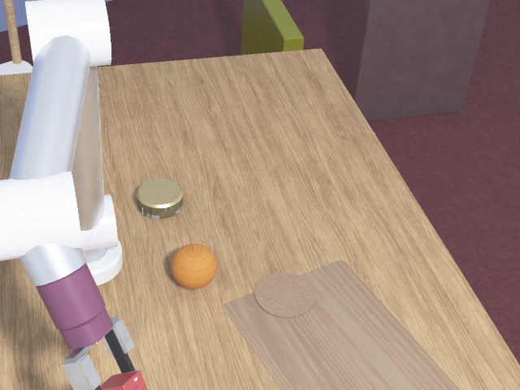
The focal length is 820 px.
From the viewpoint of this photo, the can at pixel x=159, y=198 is 1.49 m away.
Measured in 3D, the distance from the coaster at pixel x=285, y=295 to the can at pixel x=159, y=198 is 0.30 m.
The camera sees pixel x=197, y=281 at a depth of 1.33 m.
